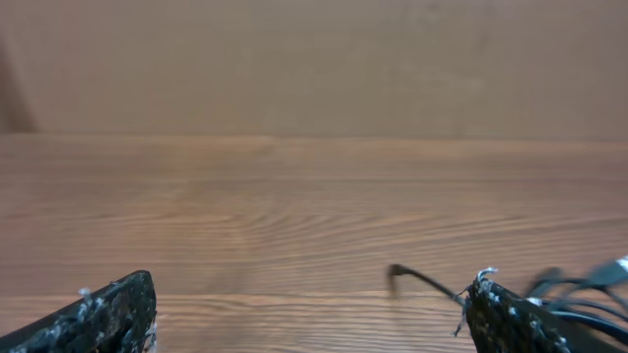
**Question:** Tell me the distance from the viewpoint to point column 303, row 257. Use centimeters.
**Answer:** around 34.0 centimeters

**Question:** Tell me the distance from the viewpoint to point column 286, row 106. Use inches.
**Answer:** around 23.6 inches

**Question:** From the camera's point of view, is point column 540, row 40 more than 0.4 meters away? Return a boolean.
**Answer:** true

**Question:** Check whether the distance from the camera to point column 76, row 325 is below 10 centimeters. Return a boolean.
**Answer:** true

